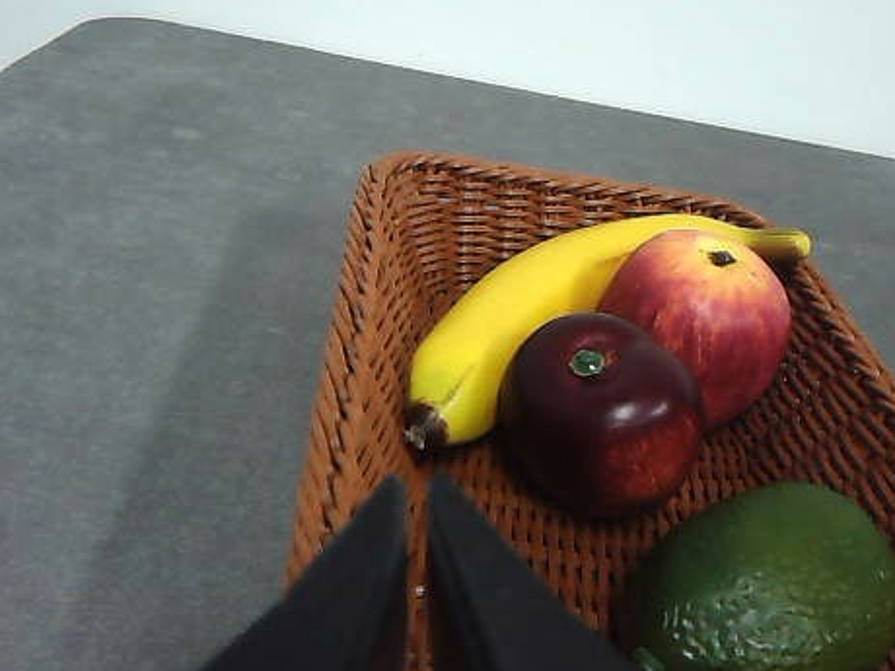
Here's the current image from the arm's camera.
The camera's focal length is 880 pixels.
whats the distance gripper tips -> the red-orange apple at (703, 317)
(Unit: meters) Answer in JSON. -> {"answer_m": 0.217}
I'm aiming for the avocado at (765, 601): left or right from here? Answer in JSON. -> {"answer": "right"}
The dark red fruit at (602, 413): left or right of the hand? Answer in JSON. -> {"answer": "right"}
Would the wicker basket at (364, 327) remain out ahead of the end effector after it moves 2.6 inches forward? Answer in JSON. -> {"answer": true}
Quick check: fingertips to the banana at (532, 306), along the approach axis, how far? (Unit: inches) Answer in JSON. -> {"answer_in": 7.9}
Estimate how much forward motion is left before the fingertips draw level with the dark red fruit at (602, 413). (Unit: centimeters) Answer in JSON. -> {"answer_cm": 12.8}
